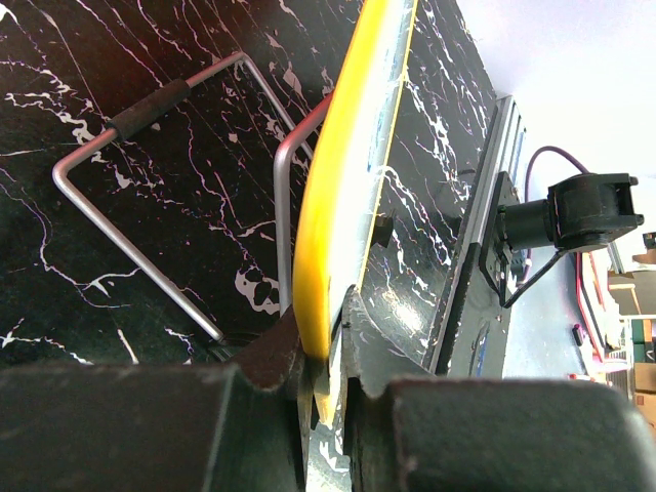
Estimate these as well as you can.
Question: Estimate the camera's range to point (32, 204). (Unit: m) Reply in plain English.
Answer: Looking through the camera, point (32, 204) is about 0.165m away.

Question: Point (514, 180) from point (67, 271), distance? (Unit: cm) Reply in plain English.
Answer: The distance from point (514, 180) to point (67, 271) is 63.4cm.

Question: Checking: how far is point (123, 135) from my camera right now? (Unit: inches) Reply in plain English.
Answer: From the viewpoint of this photo, point (123, 135) is 7.6in away.

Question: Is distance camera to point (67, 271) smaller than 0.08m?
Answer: No

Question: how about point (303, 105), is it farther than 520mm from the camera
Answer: No

